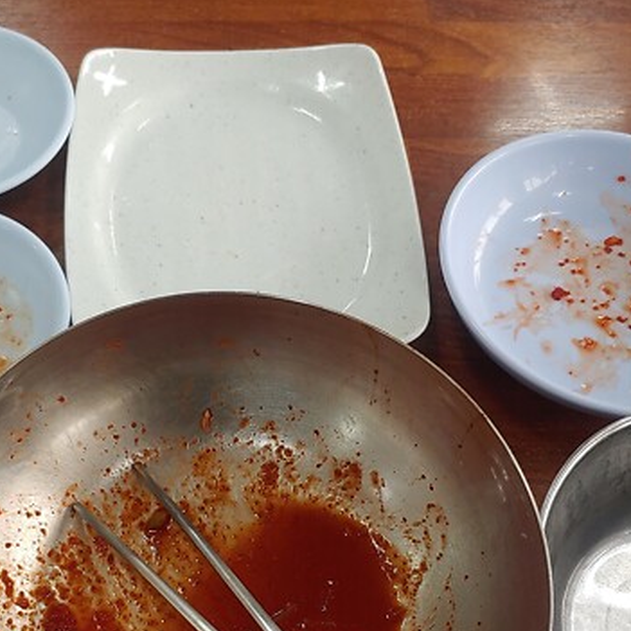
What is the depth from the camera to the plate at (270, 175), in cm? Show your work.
Opposite edges: (64, 198), (417, 198)
True span parallel to the image plane: about 17.7 cm
Span in the image = 417 - 64 = 353 px
Focal length: about 860 px
Distance from the camera = focal length * true span / span in the image = 860 * 17.7 / 353 = 43.1 cm
